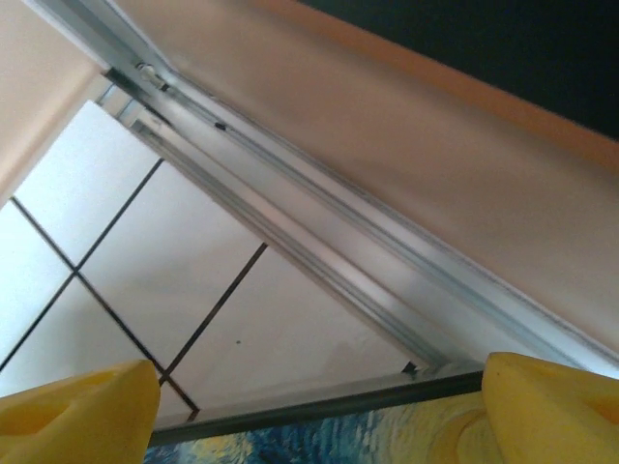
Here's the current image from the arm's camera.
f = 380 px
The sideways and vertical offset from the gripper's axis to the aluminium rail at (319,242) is 3 millimetres right and 25 millimetres down.
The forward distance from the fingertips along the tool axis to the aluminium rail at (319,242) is 119 millimetres.
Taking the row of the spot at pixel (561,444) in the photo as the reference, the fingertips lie above it.
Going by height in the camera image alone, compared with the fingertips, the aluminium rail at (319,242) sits higher.
